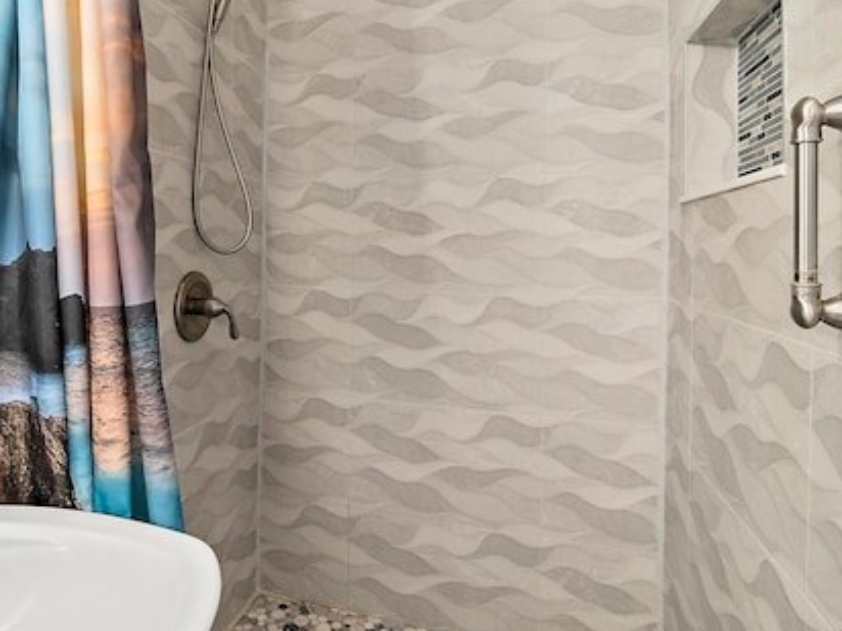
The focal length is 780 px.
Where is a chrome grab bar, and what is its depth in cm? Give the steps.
Pixel: (806, 215)
Opposite edges: (824, 321), (830, 99)
Span in pixels = √((830 - 824)² + (321 - 99)²) = 222 px
Physical span ≈ 22.6 cm
Distance from the camera = focal length × physical span / span in pixels = 780 × 22.6 / 222 = 79.4 cm
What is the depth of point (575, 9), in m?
1.640
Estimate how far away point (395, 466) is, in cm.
177.9
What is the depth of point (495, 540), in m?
1.706
